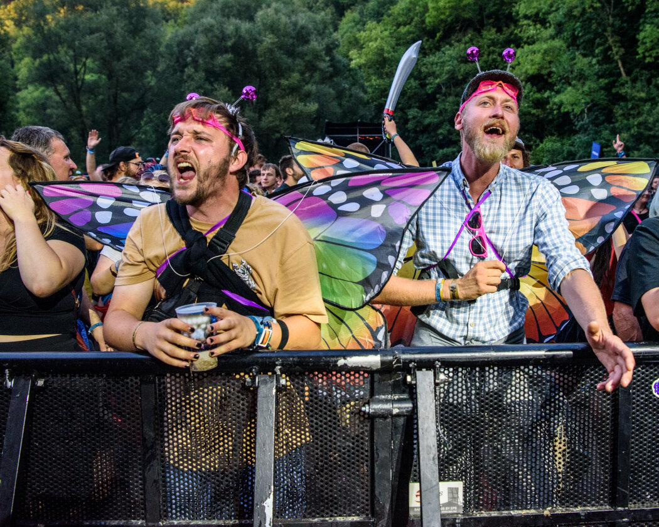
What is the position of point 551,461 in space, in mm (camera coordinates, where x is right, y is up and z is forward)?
(668, -595, 1831)

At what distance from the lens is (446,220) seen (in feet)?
8.93

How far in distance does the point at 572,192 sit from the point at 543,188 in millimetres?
690

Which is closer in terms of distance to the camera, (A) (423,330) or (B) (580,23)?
(A) (423,330)

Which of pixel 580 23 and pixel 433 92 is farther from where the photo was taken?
pixel 433 92

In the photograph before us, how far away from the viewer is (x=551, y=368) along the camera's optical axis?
1.83 m

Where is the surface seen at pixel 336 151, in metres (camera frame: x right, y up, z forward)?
(0.04, 0.67, 3.64)

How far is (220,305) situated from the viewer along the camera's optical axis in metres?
2.24

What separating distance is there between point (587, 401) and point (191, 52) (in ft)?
124

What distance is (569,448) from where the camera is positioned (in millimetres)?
1830

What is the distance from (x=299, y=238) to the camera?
2320mm

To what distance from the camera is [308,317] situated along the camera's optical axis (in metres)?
2.22

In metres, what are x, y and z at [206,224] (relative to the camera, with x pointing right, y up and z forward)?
(-0.49, 0.15, 2.44)

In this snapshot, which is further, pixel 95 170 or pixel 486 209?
pixel 95 170

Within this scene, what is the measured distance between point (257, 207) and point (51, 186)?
1105mm

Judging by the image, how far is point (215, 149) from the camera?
2516 millimetres

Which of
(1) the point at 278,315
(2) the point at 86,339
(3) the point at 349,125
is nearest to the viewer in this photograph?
(1) the point at 278,315

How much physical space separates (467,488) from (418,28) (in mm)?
45606

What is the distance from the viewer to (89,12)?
1458 inches

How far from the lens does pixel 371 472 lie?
1799 millimetres

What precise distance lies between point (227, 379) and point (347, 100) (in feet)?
133

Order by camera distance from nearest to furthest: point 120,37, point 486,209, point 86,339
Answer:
point 486,209
point 86,339
point 120,37

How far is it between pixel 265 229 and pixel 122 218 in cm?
102
